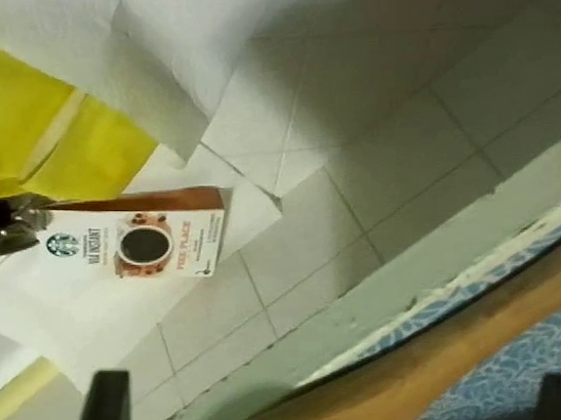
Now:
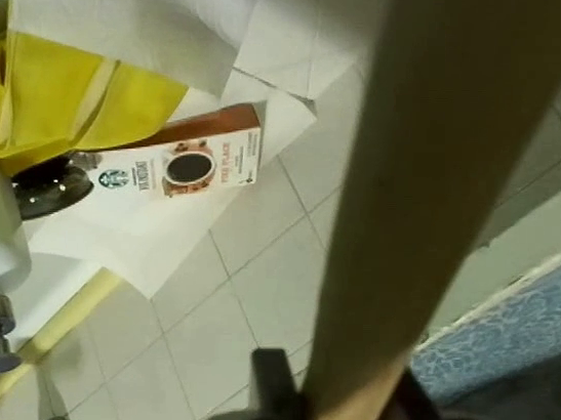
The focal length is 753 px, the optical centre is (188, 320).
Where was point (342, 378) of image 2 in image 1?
moved
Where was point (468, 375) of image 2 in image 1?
[452, 398]
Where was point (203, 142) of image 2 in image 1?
[162, 217]
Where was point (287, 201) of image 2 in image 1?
[245, 295]
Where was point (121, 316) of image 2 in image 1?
[49, 414]
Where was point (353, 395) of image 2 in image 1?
moved
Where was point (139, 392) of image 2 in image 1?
out of view
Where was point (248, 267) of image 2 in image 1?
[196, 363]
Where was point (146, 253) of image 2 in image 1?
[87, 343]
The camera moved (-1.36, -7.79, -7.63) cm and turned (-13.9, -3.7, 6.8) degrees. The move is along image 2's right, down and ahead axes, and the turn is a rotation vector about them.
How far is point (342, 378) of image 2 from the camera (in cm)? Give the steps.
In image 1: it moved, so can't triangulate
Depth ≈ 13.4 cm
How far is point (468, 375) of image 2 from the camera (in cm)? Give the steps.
In image 1: (452, 398)
Lens distortion: small
Without the rotation = (452, 398) rotated by (13.9, 3.7, -6.8) degrees = (508, 178)
Disparity in y = 178 - 375 = -197 px
Pixels from centre = 178 - 320 = -142 px
Depth = (focal length * move down - pixels from centre * move ahead) / disparity = (753 * (-7.79) - (-142) * (-7.63)) / (-197) = (-5865.87 - 1083.46) / (-197) = -6949.33 / (-197) = 35.3 cm
